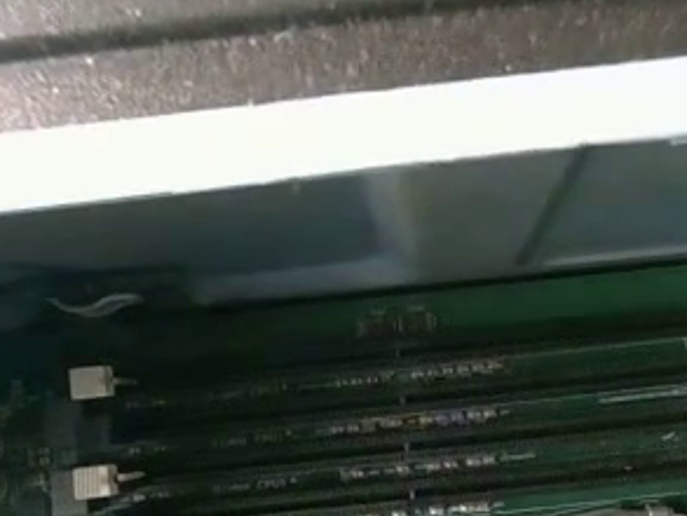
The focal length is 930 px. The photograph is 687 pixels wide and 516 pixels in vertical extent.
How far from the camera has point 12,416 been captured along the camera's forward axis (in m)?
0.214

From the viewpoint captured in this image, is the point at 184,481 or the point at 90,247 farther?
the point at 184,481

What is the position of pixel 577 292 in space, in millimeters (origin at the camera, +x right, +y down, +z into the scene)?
(53, 8, 204)

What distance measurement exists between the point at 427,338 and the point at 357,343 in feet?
0.052

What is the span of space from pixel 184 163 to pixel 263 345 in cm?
15.1

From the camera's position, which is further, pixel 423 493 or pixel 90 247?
pixel 423 493

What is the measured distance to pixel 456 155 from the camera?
6.1cm

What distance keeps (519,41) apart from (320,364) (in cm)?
15.3

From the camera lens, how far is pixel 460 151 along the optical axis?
0.200 ft

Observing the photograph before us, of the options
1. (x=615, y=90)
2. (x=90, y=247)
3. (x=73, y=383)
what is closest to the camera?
(x=615, y=90)

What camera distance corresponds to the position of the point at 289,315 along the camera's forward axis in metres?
0.211

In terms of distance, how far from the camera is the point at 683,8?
0.060 metres

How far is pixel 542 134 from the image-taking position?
6.0 centimetres

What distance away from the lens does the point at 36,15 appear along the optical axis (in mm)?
63

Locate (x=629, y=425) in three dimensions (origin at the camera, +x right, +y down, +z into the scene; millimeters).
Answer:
(62, 37, 196)

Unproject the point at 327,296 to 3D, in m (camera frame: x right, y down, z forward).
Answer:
(-0.003, 0.009, 0.212)

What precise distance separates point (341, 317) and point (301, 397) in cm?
2.0

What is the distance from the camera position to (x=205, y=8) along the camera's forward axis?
0.062 meters

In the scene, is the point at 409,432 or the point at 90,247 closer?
the point at 90,247

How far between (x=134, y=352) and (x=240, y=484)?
3.8 centimetres

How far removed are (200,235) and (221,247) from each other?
13mm

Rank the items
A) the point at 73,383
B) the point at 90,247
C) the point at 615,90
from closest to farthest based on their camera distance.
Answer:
the point at 615,90 → the point at 90,247 → the point at 73,383

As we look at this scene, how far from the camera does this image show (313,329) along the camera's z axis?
0.210 meters
